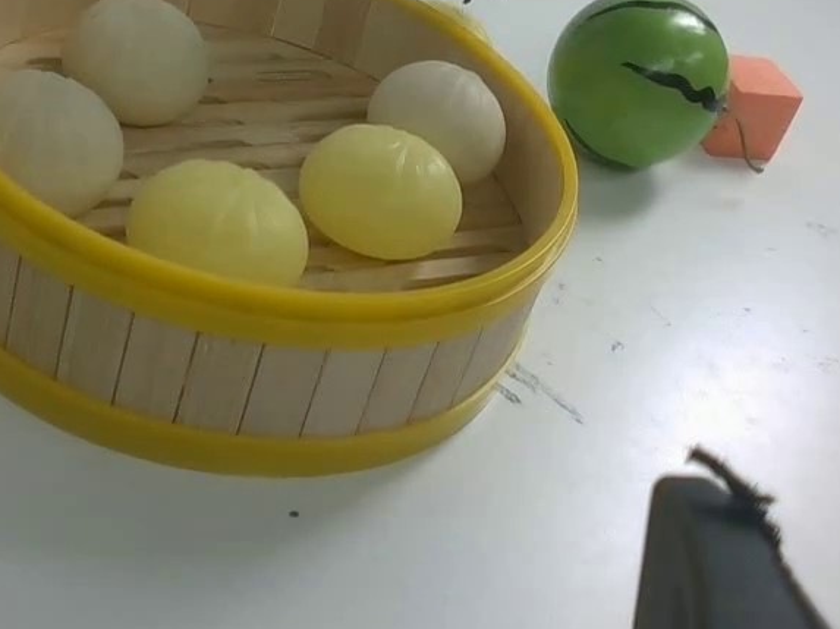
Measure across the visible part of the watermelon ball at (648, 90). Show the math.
Physical size ≈ 7.3 cm
Opposite edges: (592, 5), (688, 149)
Apparent size = √((688 − 592)² + (149 − 5)²) = 173 px
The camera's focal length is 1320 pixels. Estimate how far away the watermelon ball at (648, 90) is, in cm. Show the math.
Distance = focal length × physical size ÷ apparent size = 1320 × 7.3 ÷ 173 = 55.7 cm
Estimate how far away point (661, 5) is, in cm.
55.3
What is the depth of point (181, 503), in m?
0.373
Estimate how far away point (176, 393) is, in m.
0.368
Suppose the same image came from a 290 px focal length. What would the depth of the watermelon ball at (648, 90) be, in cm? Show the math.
Distance = focal length × physical size ÷ apparent size = 290 × 7.3 ÷ 173 = 12.2 cm
